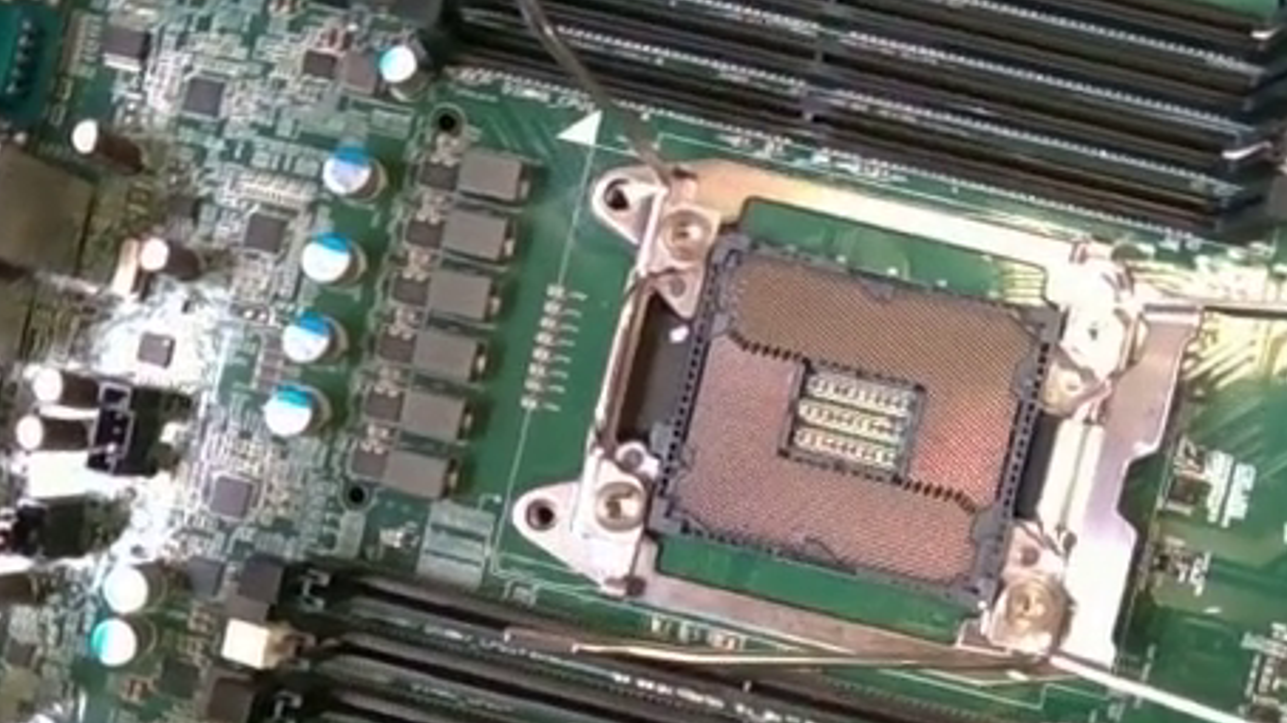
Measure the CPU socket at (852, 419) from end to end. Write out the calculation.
Actual span ≈ 8.5 cm
Edge pixels: (612, 360), (1123, 486)
Span in pixels = √((1123 − 612)² + (486 − 360)²) = 526 px
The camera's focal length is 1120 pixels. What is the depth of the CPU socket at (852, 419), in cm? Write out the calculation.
Distance = focal length × actual span ÷ span in pixels = 1120 × 8.5 ÷ 526 = 18.1 cm
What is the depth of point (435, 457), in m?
0.186
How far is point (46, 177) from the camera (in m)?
0.181
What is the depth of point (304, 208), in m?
0.194
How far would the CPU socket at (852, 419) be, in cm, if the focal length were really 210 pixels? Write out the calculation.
Distance = focal length × actual span ÷ span in pixels = 210 × 8.5 ÷ 526 = 3.4 cm
